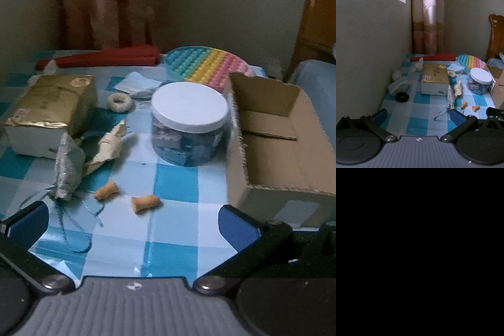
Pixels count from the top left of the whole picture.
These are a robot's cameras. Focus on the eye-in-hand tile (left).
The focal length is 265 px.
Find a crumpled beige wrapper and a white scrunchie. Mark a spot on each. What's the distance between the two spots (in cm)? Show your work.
Crumpled beige wrapper: at (108, 146), depth ≈ 32.9 cm
White scrunchie: at (121, 103), depth ≈ 41.6 cm
Offset across the image ≈ 6.8 cm
Depth offset = 41.6 - 32.9 = 8.7 cm
Distance = sqrt(offset across the image^2 + depth offset^2) = sqrt(6.8^2 + 8.7^2) = 11.0 cm
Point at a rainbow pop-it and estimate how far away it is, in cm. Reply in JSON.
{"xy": [205, 68], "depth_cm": 51.8}
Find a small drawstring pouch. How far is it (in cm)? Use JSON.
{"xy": [69, 167], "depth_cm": 28.6}
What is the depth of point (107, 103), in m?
0.42
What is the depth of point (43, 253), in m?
0.24
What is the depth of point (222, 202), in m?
0.29
